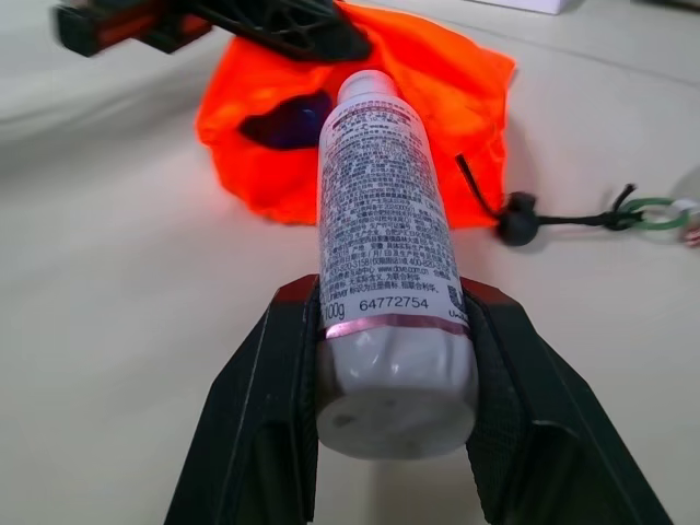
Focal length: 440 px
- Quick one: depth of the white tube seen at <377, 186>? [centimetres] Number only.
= 9.5
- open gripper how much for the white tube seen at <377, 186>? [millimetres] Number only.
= 27
